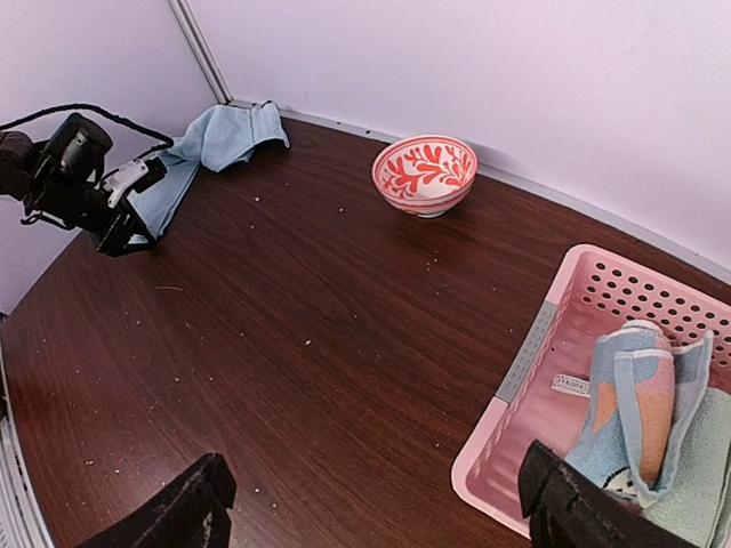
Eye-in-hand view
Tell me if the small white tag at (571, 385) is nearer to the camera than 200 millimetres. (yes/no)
no

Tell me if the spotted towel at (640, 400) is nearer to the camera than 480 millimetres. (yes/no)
yes

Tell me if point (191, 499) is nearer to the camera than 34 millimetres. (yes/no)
no

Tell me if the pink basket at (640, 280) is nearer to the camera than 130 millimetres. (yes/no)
no

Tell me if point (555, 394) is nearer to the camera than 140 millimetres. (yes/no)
no

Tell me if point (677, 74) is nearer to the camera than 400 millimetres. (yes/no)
yes

